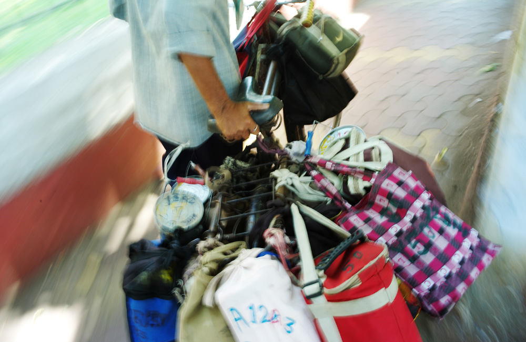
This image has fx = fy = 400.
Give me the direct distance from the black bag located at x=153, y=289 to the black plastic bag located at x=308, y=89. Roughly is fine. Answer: ~0.8 m.
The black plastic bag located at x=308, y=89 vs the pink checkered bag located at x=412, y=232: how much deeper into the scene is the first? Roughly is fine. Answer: ~0.3 m.
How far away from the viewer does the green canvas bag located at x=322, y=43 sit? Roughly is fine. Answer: ~1.3 m.
